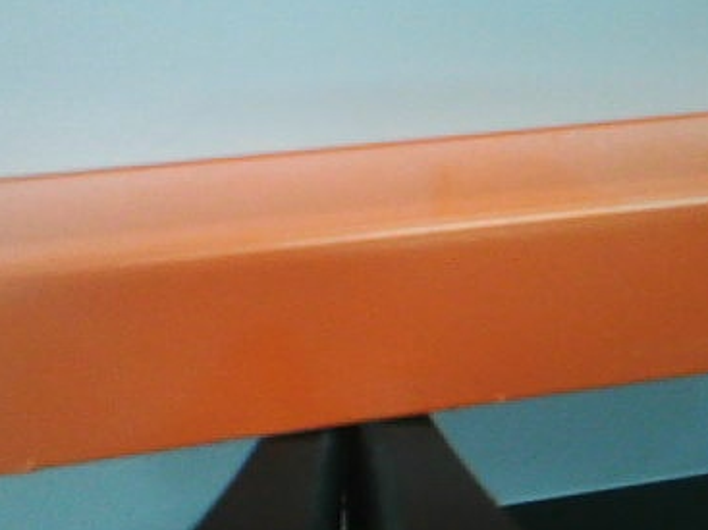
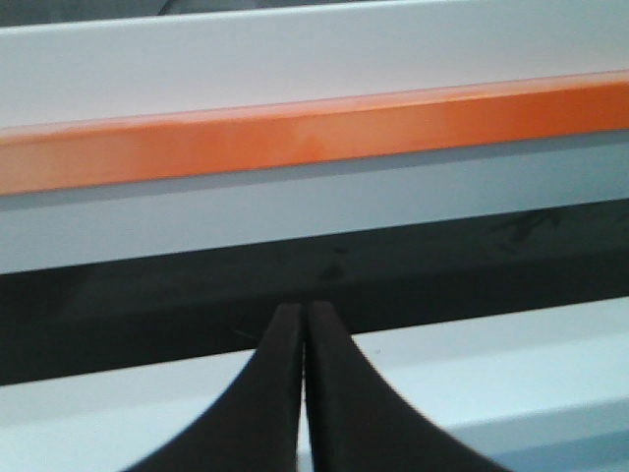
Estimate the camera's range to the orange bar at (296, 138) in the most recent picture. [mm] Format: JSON {"result_mm": 196}
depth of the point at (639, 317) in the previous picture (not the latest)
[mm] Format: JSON {"result_mm": 101}
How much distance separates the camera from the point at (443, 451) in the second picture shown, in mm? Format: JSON {"result_mm": 62}
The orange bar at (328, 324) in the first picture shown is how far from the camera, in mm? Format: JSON {"result_mm": 95}
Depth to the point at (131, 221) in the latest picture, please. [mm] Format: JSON {"result_mm": 218}
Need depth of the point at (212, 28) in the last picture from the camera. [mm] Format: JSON {"result_mm": 195}
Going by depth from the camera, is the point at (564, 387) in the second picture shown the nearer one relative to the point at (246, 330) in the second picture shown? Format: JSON {"result": true}
